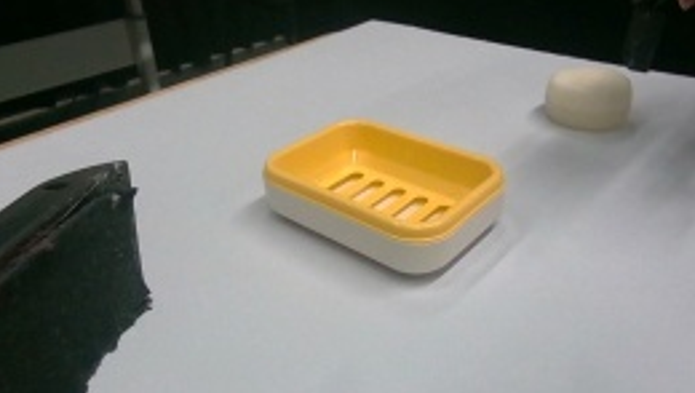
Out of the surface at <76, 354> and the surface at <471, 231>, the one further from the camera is the surface at <471, 231>.
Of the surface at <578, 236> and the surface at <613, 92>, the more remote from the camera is the surface at <613, 92>.
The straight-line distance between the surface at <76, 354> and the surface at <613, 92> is forty-five centimetres.
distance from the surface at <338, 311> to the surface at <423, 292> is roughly five centimetres
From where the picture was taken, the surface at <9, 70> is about one hundred fifty-five centimetres away.
